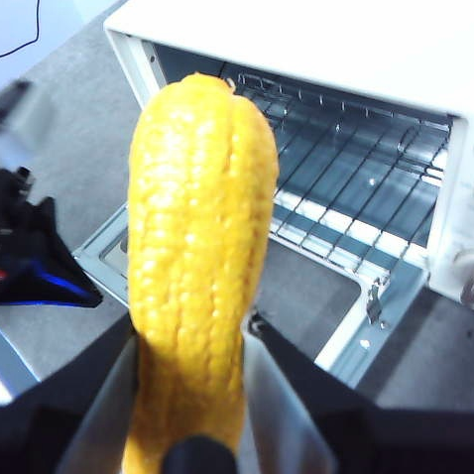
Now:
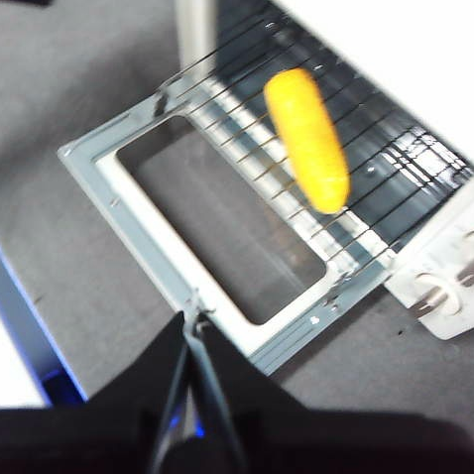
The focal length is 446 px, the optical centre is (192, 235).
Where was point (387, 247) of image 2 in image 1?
[408, 243]
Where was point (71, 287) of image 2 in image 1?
hidden
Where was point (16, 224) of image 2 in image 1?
[44, 341]
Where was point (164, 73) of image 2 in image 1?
hidden
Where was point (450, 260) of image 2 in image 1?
out of view
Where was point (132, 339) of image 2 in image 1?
hidden
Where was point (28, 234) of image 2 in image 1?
[57, 347]
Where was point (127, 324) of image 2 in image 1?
hidden
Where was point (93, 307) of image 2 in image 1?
hidden
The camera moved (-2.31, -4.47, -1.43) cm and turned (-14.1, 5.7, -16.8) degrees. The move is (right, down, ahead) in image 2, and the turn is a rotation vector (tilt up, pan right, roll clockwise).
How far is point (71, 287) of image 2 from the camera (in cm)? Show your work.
In image 1: hidden, so can't triangulate
Estimated depth ~ 42.6 cm
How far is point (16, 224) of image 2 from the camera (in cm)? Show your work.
In image 1: (44, 341)
Lens distortion: small
Without the rotation = (44, 341) rotated by (14.1, -5.7, 16.8) degrees = (-13, 178)
Parallax in y = 178 - 224 = -46 px
Pixels from centre = 178 - 235 = -57 px
Depth = (focal length * move down - pixels from centre * move ahead) / parallax = (446 * (-4.47) - (-57) * (-1.43)) / (-46) = (-1993.62 - 81.51) / (-46) = -2075.13 / (-46) = 45.1 cm
